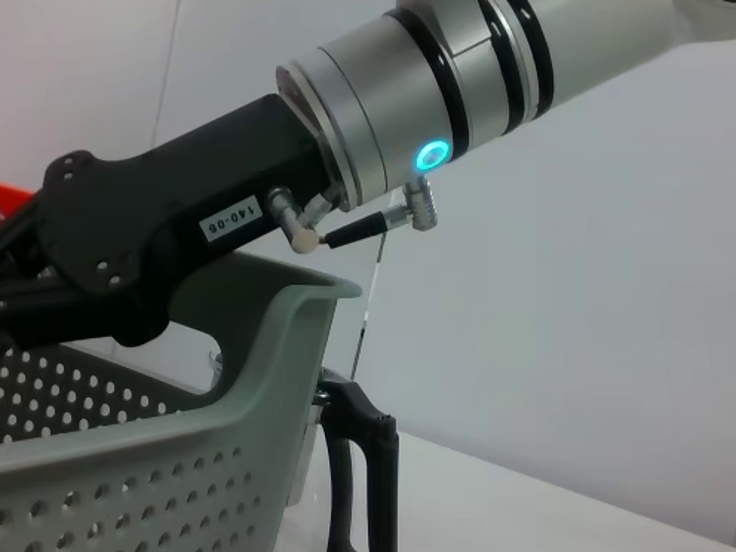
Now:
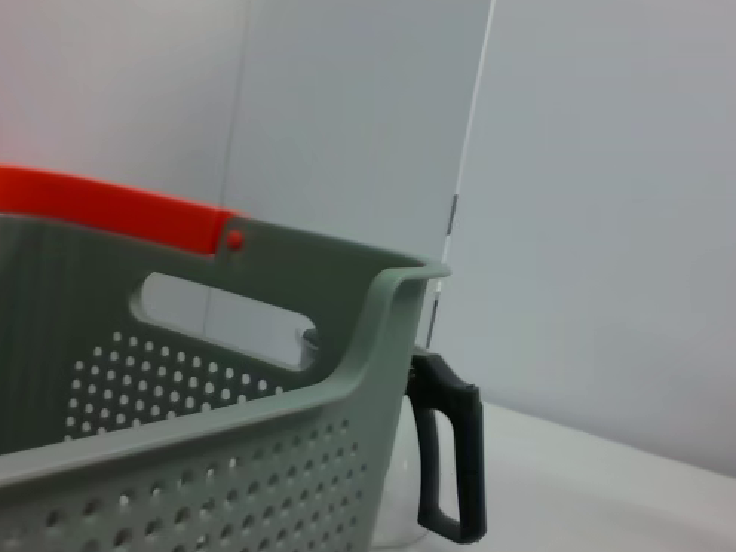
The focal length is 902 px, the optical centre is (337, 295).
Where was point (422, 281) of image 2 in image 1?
[330, 301]
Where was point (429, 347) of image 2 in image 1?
[352, 378]
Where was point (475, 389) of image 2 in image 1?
[391, 420]
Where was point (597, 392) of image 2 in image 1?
[518, 428]
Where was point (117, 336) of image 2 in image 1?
[10, 351]
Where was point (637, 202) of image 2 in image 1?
[564, 239]
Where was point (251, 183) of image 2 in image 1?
hidden
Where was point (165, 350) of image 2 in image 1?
[58, 367]
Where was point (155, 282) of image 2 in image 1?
hidden
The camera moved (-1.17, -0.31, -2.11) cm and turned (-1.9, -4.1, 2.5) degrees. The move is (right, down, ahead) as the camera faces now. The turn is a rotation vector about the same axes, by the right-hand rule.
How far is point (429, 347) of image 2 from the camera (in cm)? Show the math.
Same point in image 1: (352, 378)
Lens distortion: small
Without the rotation = (352, 378) rotated by (1.9, 4.1, -2.5) degrees = (420, 346)
Shift in x = 420 - 429 = -9 px, too small to triangulate
Depth ≈ 98.0 cm
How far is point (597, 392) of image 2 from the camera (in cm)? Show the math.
Same point in image 1: (518, 428)
Lens distortion: small
Without the rotation = (518, 428) rotated by (1.9, 4.1, -2.5) degrees = (590, 390)
Shift in x = 590 - 597 = -7 px, too small to triangulate
Depth ≈ 89.9 cm
